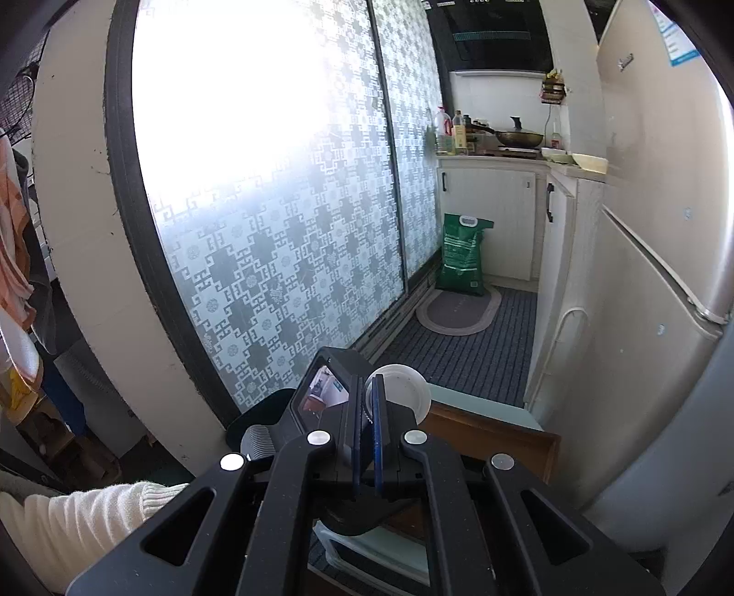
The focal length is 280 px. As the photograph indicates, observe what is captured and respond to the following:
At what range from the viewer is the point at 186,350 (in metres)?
0.457

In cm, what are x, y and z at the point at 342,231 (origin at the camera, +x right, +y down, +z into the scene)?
(-7.1, -23.6, 82.9)

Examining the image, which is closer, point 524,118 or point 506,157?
point 506,157

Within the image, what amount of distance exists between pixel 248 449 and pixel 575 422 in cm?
47.0

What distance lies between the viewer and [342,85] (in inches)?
26.38

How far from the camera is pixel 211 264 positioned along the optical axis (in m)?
0.495

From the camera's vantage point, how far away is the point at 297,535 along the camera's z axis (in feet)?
0.144

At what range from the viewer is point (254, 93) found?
17.92 inches

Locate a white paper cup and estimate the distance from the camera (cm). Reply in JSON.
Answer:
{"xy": [404, 383], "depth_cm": 13.3}

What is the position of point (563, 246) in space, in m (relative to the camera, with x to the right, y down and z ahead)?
(0.420, -0.134, 0.484)

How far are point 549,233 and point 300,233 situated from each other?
34.51 inches

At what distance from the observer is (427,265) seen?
5.015 ft

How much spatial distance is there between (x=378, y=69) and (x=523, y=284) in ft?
4.244

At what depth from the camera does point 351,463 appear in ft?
0.244

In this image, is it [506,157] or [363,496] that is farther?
[506,157]

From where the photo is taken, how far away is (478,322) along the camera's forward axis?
48.36 inches

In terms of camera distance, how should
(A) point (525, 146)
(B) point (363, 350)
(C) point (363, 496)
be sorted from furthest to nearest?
1. (A) point (525, 146)
2. (B) point (363, 350)
3. (C) point (363, 496)

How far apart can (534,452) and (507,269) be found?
4.402 ft
